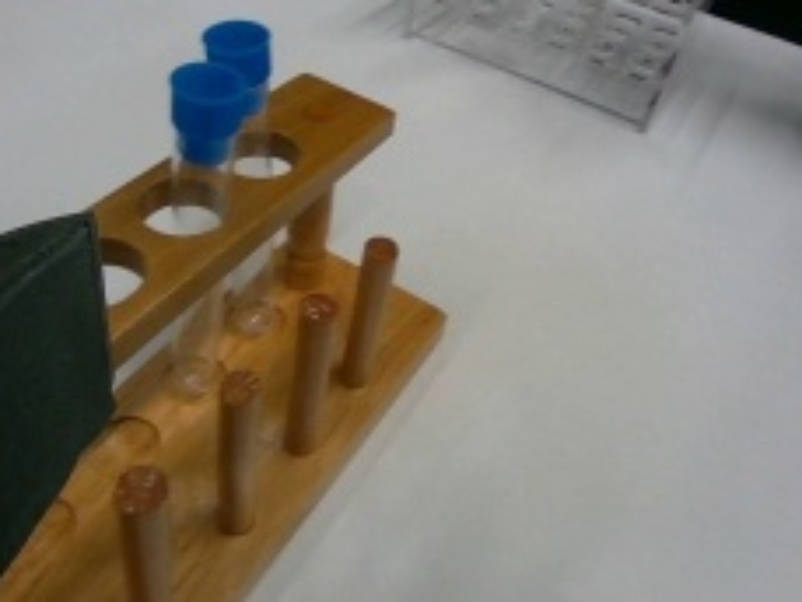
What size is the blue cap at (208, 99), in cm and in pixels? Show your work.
True span ≈ 2.2 cm
Edge pixels: (208, 64), (208, 162)
Apparent span = 162 - 64 = 98 px
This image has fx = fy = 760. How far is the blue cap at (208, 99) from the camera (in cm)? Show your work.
Distance from the camera = focal length * true span / apparent span = 760 * 2.2 / 98 = 17.1 cm
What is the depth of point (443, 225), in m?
0.33
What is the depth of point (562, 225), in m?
0.34
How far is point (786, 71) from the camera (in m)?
0.50
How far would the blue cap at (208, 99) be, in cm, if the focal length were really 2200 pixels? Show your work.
Distance from the camera = focal length * true span / apparent span = 2200 * 2.2 / 98 = 49.4 cm
